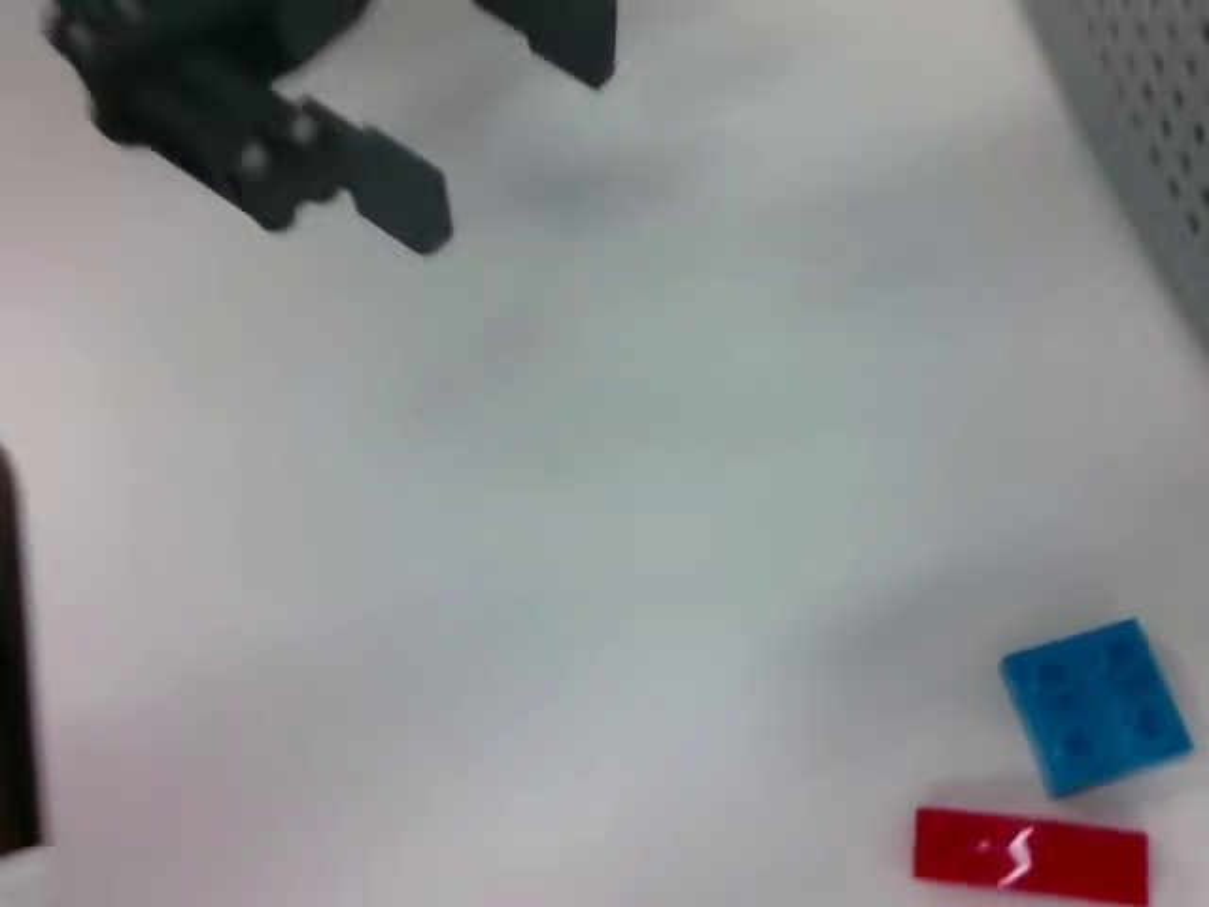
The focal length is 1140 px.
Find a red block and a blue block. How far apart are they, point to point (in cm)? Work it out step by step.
Red block: pixel (968, 849), depth ~ 25.4 cm
Blue block: pixel (1092, 700), depth ~ 26.1 cm
Offset across the image ~ 4.4 cm
Depth offset = 26.1 - 25.4 = 0.7 cm
Distance = sqrt(offset across the image**2 + depth offset**2) = sqrt(4.4**2 + 0.7**2) = 4.5 cm
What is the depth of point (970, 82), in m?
0.343
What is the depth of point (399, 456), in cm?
32.9
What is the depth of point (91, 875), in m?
0.295
